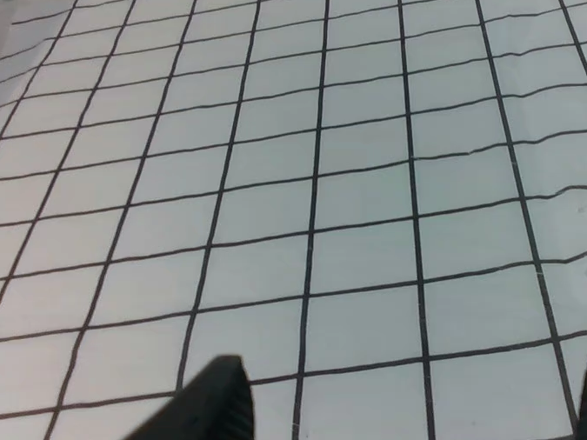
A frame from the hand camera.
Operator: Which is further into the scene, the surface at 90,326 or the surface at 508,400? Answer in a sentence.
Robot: The surface at 90,326 is the farther one.
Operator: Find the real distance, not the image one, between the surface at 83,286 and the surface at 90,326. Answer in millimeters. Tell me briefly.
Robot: Roughly 27 millimetres.
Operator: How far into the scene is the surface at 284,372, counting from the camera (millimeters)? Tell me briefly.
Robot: Looks like 304 millimetres.
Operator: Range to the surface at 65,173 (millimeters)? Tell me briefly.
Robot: 442 millimetres from the camera.
